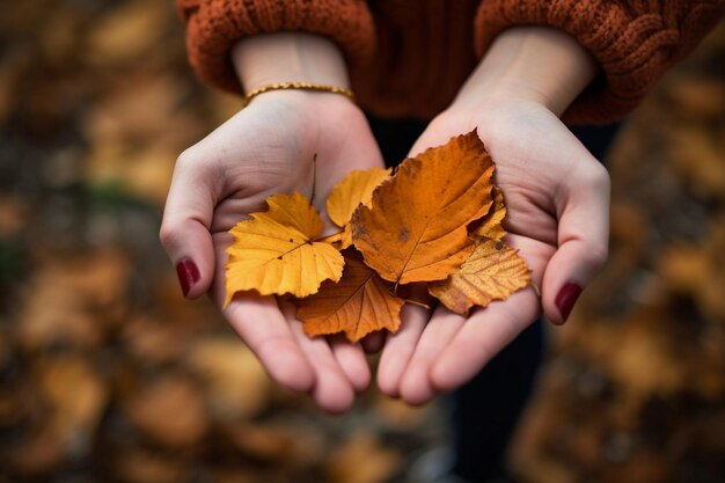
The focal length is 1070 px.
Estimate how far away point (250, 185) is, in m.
0.526
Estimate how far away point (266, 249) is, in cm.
51.6
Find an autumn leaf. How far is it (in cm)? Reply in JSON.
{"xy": [426, 212], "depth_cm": 53.5}
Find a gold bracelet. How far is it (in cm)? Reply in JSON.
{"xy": [300, 88], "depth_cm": 56.5}
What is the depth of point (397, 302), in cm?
51.4
